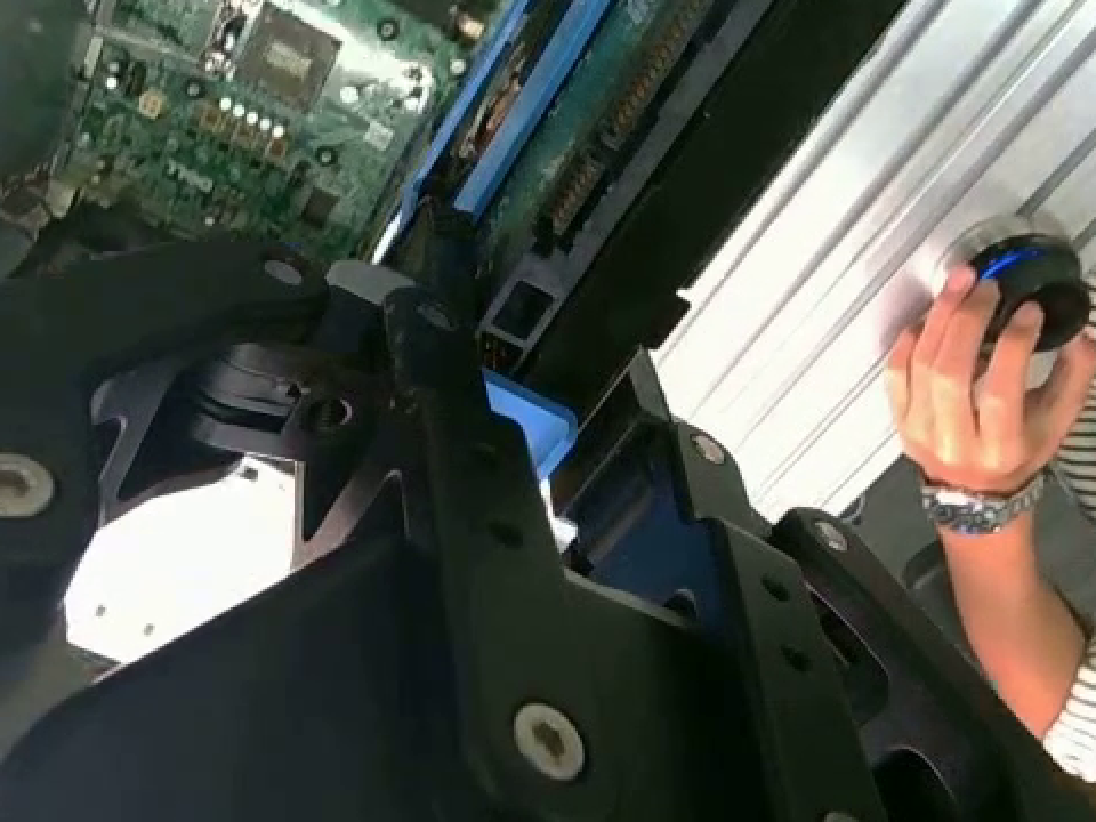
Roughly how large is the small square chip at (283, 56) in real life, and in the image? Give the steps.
True size ~ 4.1 cm
Endpoints: (249, 39), (324, 77)
Size in the image = sqrt((324 - 249)**2 + (77 - 39)**2) = 84 px
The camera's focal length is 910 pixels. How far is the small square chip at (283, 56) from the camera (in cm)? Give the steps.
Depth = focal length * true size / size in the image = 910 * 4.1 / 84 = 44.4 cm
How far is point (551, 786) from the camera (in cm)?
6.0
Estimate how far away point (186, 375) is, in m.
0.10
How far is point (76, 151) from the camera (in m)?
0.48
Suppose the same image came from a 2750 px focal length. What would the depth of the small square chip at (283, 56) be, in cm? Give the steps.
Depth = focal length * true size / size in the image = 2750 * 4.1 / 84 = 134.2 cm
